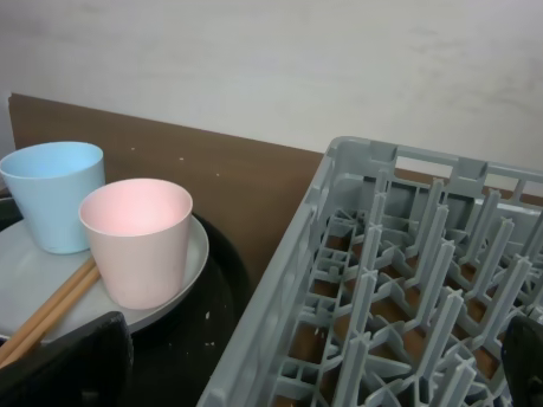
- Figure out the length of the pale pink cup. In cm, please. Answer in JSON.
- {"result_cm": 10.1}
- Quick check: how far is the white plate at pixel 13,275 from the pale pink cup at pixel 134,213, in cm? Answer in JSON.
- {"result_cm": 11.9}
